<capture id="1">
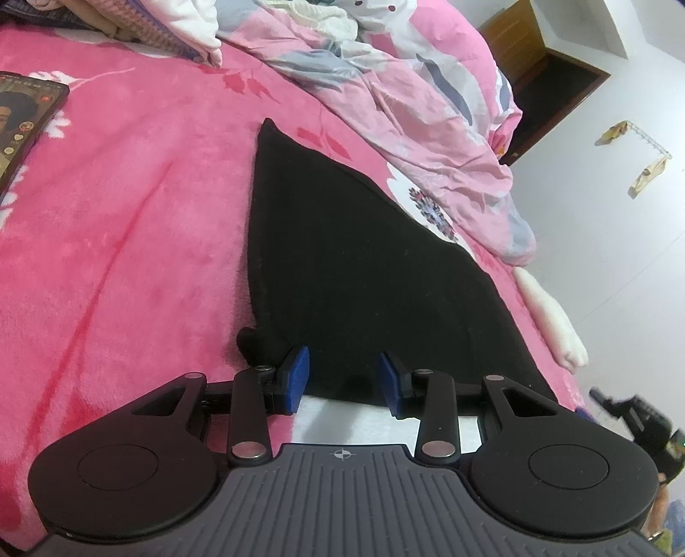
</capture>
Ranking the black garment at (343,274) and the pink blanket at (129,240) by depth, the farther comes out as the black garment.
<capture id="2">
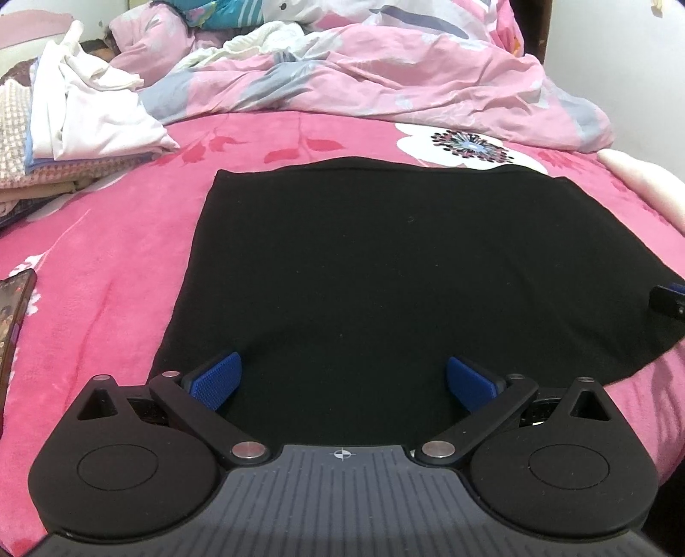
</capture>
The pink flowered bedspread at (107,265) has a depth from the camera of 8 in.
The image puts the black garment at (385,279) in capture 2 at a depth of 8 in.
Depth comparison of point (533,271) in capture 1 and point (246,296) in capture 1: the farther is point (533,271) in capture 1.
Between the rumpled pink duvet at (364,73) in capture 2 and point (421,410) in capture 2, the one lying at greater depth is the rumpled pink duvet at (364,73) in capture 2.
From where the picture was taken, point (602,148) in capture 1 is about 56 in away.
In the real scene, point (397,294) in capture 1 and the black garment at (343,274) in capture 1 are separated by 2 in, point to point.
